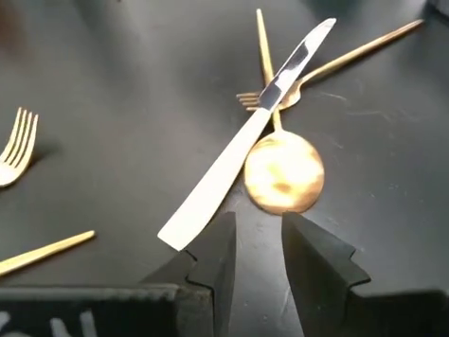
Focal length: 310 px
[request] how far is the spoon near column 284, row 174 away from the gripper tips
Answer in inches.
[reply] Estimated at 3.6 inches.
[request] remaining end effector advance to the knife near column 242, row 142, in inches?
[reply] The knife near column 242, row 142 is 4.1 inches ahead.
